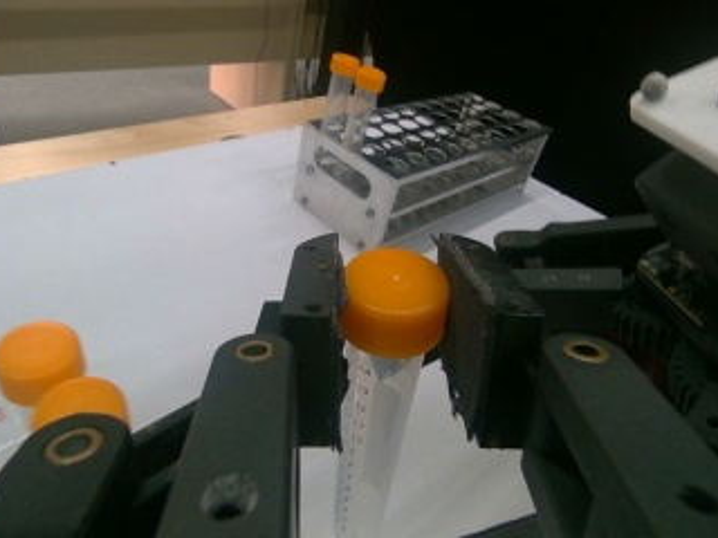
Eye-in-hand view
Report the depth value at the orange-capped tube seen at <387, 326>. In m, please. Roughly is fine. 0.09 metres
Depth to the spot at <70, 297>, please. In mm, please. 294 millimetres
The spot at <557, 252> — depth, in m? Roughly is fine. 0.17 metres
